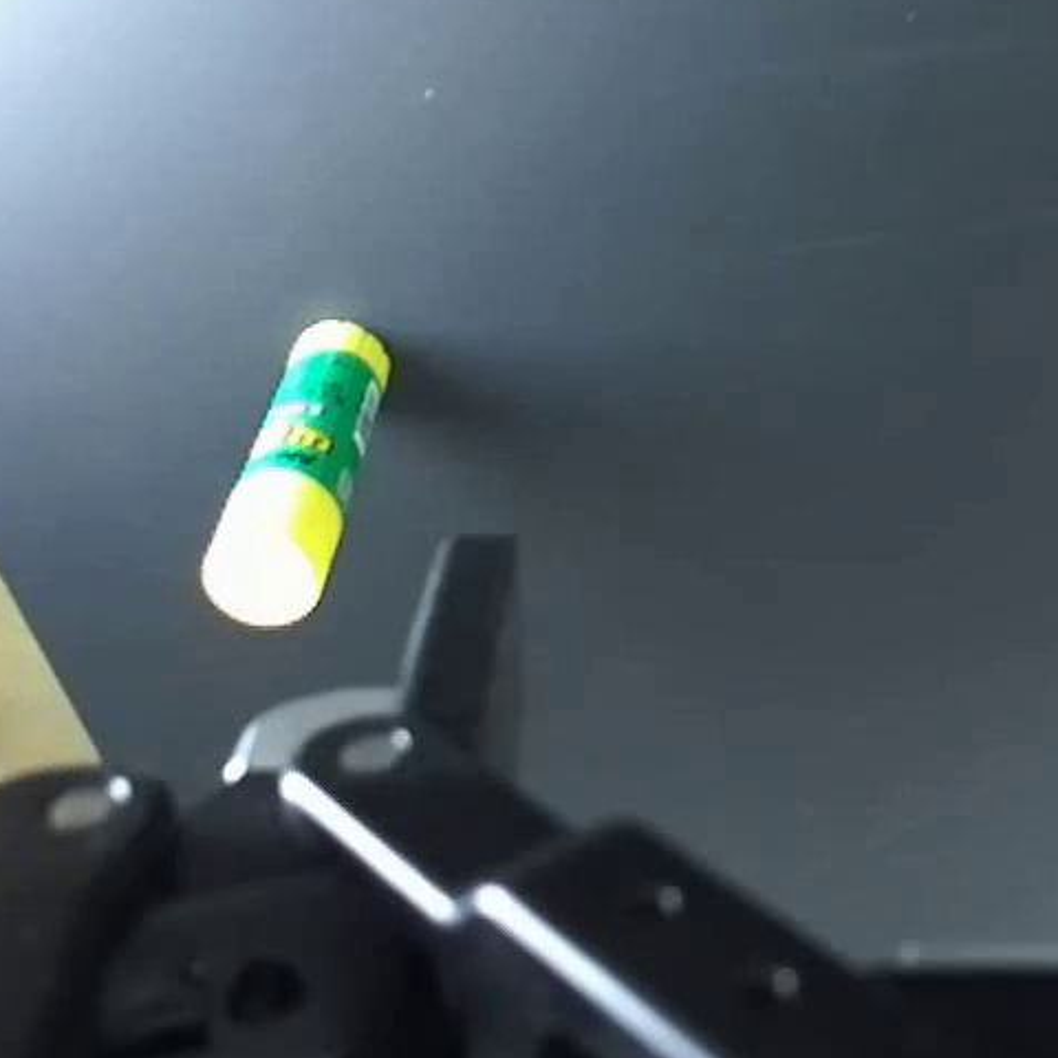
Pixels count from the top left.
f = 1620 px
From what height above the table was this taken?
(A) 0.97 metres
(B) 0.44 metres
B
